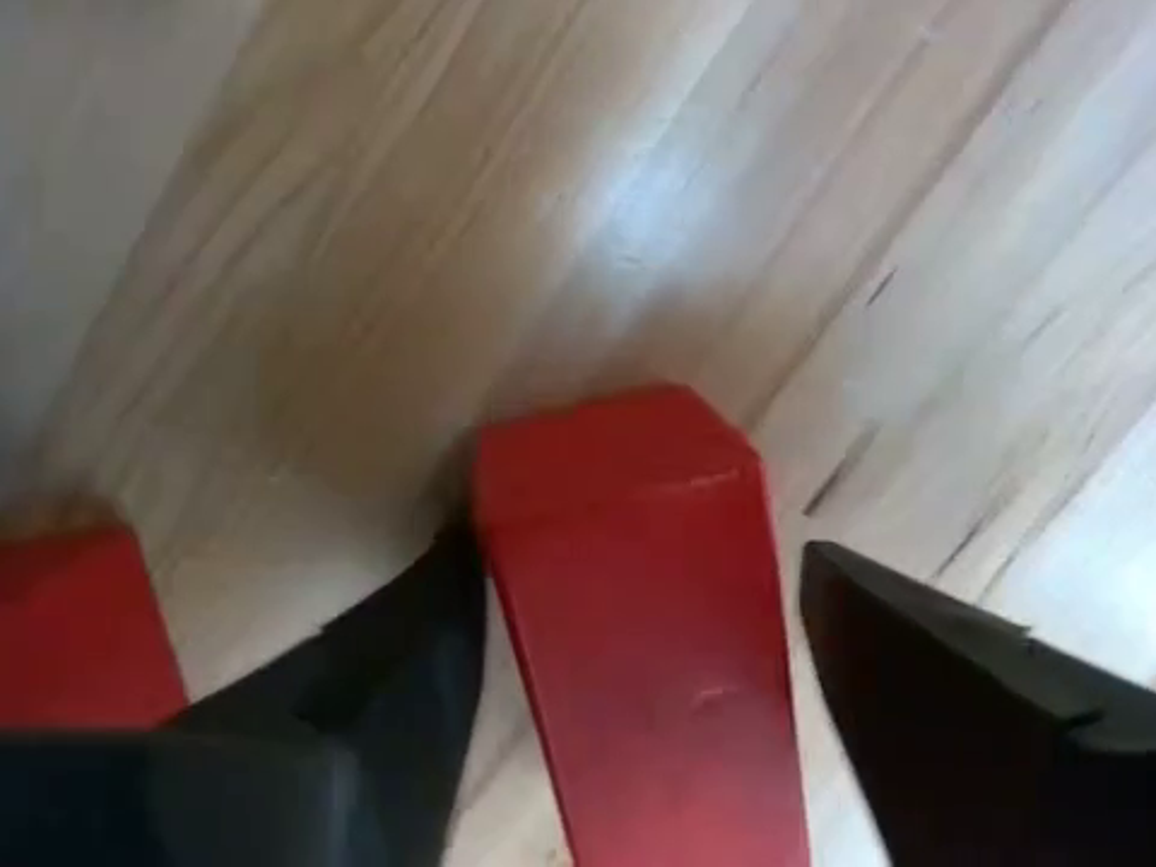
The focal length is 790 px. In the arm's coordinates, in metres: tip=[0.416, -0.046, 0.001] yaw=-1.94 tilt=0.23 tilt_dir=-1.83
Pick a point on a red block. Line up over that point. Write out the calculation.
Red block: pixel (627, 600)
Spot straight below the gripper: (661, 576)
Gap right in the picture ≈ -0.012 m
Gap up in the picture ≈ 0.011 m, ignoring height (the point only appears below the landing spot because of the viewpoint)
Picture right, in the arm's axes = (cos(yaw), sin(yaw)) = (cos(-1.94), sin(-1.94)) = (-0.361, -0.933)
Picture up, in the arm's axes = (-sin(yaw), cos(yaw)) = (0.933, -0.361)
Move = gap right · picture right + gap up · picture up = -0.012 · (-0.361, -0.933) + 0.011 · (0.933, -0.361) = (0.015, 0.007) m
New position = tip + move = (0.416, -0.046) + (0.015, 0.007) = (0.431, -0.039) m
Length of the move = √(0.015² + 0.007²) = 0.017 m
Already lined up (within 0.02 m)? 0.017 < 0.02, so yes
